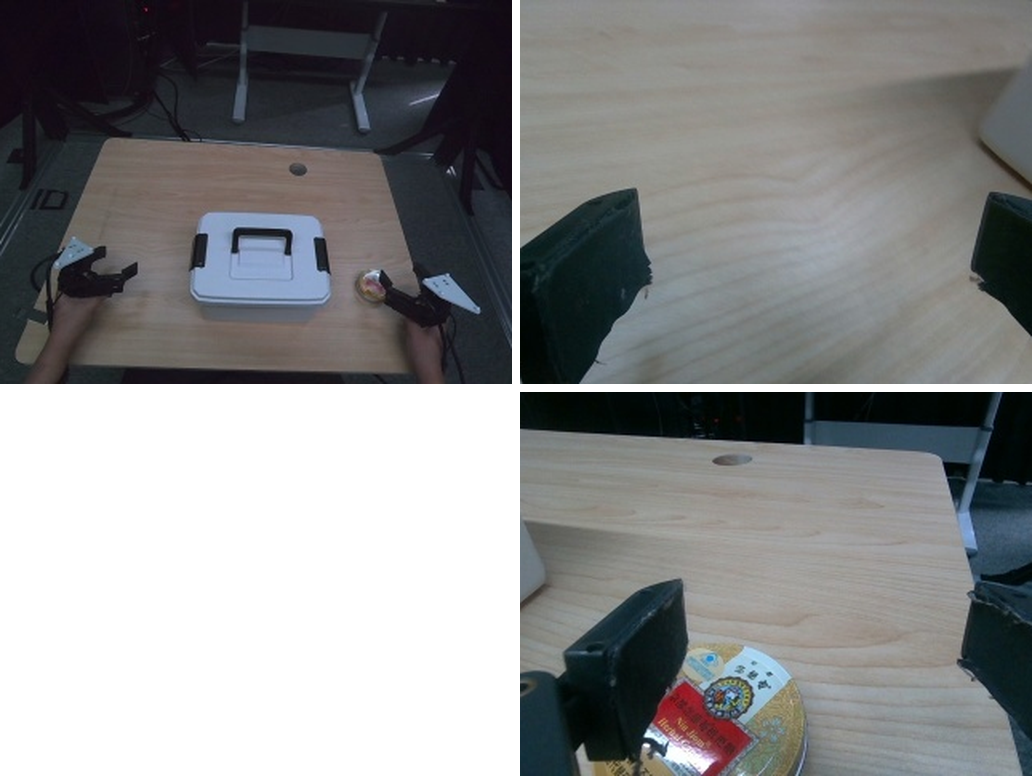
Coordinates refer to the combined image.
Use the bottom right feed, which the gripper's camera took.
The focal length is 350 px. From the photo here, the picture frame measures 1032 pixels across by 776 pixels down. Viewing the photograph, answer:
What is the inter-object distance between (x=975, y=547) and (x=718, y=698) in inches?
53.57

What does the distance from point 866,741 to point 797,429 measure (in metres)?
1.810

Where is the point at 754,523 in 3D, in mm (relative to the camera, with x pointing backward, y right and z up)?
(-289, -17, 50)

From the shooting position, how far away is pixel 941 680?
0.156 m

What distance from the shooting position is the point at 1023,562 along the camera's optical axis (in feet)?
4.252

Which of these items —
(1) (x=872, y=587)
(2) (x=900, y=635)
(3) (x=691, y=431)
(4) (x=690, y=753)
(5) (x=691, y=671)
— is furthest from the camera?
(3) (x=691, y=431)

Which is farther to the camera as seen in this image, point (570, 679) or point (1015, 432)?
point (1015, 432)

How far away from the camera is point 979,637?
0.281ft

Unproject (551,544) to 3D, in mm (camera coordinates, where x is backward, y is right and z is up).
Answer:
(-274, -173, 30)

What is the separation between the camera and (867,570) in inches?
9.01

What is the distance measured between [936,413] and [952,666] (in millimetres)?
1479

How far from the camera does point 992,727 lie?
137 millimetres

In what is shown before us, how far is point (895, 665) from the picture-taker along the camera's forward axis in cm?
16.5

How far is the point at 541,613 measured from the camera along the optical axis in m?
0.207

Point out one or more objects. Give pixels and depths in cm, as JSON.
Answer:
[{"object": "round gold tin", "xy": [727, 723], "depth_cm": 12.0}]

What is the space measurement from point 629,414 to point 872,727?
2.013 metres

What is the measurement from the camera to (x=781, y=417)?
5.601 ft

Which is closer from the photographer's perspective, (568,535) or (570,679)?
(570,679)
